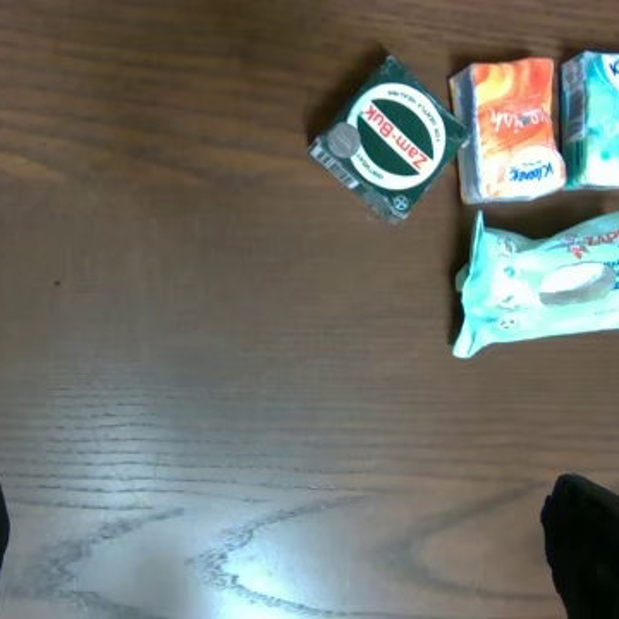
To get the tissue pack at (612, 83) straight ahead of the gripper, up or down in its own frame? It's up in the gripper's frame.
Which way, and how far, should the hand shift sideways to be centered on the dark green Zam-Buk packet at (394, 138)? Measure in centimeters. Approximately 6.6 cm right.
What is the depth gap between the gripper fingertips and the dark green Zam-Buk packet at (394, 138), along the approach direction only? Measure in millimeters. About 237 mm.
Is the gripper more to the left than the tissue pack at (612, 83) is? yes
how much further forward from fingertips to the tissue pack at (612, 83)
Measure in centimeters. Something like 26.2 cm.
